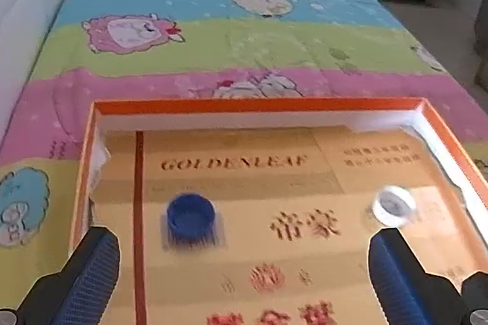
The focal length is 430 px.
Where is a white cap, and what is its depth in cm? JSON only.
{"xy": [394, 204], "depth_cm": 30.7}
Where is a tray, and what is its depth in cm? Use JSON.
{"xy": [371, 258], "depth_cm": 11.4}
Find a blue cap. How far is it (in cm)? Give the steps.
Position in the image: (189, 215)
Opposite edges: (190, 192), (190, 244)
Size in pixels = 244 − 192 = 52 px
Physical size ≈ 3.4 cm
Depth = focal length × physical size ÷ size in pixels = 430 × 3.4 ÷ 52 = 28.1 cm
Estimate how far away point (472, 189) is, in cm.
31.8
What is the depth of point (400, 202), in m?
0.30
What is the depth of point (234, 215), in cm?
28.9
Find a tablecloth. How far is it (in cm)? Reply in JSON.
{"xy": [200, 41], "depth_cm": 49.9}
